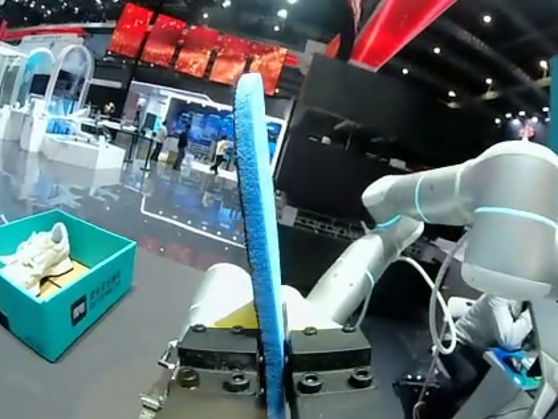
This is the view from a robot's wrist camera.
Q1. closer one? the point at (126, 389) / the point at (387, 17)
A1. point at (126, 389)

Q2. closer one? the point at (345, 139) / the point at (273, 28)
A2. point at (345, 139)

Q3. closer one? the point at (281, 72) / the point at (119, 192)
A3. point at (119, 192)

